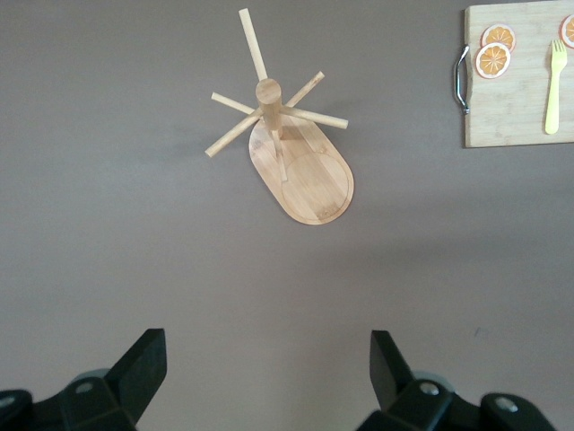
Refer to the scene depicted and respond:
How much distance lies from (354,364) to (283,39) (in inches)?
24.01

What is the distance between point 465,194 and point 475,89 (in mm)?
184

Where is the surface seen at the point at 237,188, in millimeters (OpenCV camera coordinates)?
(-94, -56, 625)

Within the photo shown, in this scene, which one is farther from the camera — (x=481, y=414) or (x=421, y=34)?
(x=421, y=34)

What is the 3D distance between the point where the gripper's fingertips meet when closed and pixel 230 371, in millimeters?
558

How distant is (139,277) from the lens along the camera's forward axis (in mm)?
637

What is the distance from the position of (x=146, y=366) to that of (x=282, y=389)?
0.602m

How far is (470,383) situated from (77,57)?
94.3cm

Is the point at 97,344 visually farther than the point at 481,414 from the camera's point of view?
Yes

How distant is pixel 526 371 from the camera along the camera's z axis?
676 mm

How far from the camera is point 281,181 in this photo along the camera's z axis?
0.614 m

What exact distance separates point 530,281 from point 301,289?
43.8 cm

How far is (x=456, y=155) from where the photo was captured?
0.629 metres

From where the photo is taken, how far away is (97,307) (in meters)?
0.641

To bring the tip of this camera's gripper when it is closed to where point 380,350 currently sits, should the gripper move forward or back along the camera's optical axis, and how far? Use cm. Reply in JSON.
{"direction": "back", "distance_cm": 3.1}

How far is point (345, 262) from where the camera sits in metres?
0.645

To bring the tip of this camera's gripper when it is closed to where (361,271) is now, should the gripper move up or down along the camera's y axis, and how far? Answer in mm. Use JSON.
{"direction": "down", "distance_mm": 35}

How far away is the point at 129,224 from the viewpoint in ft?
2.055

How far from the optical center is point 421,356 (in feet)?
2.192

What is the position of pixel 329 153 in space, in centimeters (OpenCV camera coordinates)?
(7.0, -11.6, 61.2)

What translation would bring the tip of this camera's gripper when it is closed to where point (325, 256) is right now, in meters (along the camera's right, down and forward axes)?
(0.075, 0.006, 0.478)

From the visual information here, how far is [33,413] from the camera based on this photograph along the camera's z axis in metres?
0.103

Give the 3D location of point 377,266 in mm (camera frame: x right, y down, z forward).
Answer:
(162, 87, 647)

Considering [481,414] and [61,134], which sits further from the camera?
[61,134]

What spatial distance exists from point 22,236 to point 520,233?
91.7cm
